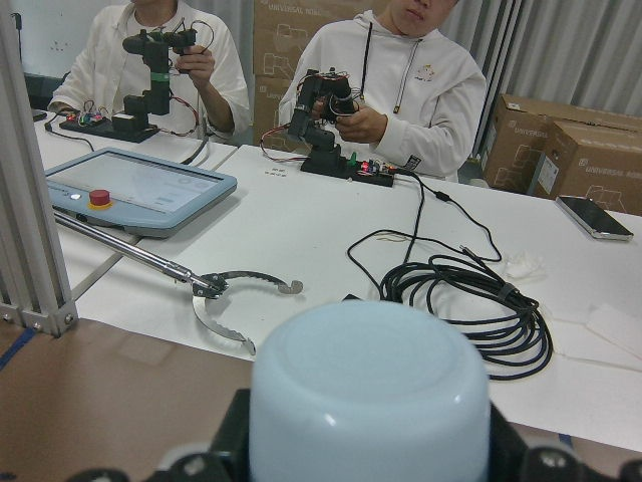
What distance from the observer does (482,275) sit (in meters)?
0.696

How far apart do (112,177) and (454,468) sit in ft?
2.704

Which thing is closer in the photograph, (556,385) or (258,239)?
(556,385)

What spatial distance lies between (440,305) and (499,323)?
0.256 ft

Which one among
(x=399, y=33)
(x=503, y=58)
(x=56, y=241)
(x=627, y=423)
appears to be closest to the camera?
(x=56, y=241)

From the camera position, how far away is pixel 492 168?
9.206 ft

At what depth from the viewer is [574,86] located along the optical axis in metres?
2.904

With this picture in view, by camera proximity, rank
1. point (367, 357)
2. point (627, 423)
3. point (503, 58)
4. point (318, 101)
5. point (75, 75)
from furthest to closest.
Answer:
point (503, 58) > point (75, 75) > point (318, 101) > point (627, 423) > point (367, 357)

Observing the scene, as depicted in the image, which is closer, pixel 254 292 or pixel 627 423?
pixel 627 423

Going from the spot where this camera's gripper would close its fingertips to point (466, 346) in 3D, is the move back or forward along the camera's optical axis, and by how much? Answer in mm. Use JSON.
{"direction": "back", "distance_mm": 43}

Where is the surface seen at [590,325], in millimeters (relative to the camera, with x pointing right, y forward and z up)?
(369, 643, -117)

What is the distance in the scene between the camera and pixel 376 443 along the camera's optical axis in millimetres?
91

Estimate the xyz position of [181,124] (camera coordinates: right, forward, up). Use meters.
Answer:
(-0.382, 1.256, 0.315)

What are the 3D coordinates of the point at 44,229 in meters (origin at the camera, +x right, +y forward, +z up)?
(-0.227, 0.379, 0.009)

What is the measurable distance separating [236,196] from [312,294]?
305mm

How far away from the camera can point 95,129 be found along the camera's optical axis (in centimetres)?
103.1

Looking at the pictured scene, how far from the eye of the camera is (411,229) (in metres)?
0.826

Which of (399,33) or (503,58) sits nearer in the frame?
(399,33)

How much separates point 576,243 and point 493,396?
0.445 meters

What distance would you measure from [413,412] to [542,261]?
29.83 inches

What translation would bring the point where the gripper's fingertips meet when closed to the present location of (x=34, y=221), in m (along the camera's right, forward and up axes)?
(-0.237, 0.203, 0.073)

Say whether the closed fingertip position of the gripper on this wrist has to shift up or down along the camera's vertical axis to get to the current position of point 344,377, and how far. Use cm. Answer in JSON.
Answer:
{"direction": "up", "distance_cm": 2.7}

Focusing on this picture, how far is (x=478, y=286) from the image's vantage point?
686 mm

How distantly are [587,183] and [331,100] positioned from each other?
72.00 inches

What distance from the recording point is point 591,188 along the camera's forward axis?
2.326 metres

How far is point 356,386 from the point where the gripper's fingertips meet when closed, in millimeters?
64

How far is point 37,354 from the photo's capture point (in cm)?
40.3
